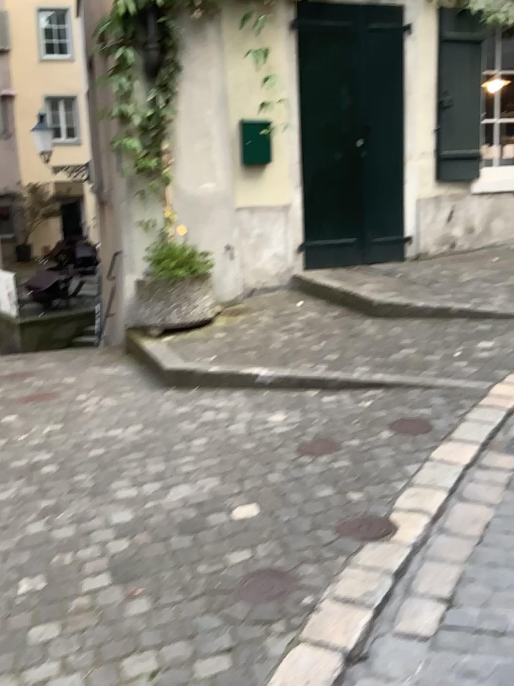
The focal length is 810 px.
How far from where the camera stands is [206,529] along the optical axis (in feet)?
9.56

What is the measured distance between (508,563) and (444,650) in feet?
1.61

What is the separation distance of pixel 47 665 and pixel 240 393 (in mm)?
2536

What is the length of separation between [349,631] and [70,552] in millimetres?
1101

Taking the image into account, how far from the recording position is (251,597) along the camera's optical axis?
8.01 feet

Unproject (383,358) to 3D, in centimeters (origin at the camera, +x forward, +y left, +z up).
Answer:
(480, -75, -10)

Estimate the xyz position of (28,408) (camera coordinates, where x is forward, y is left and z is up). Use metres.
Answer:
(4.90, 1.37, -0.39)

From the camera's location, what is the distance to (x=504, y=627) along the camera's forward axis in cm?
224

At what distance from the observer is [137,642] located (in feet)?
7.53

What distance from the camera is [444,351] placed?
473cm

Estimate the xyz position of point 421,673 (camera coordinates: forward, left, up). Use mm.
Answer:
(2107, -427, -856)

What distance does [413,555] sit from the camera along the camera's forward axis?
266 centimetres

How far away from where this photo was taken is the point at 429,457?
132 inches

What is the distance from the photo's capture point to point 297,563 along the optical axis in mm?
2603

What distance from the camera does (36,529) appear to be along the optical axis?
308 centimetres
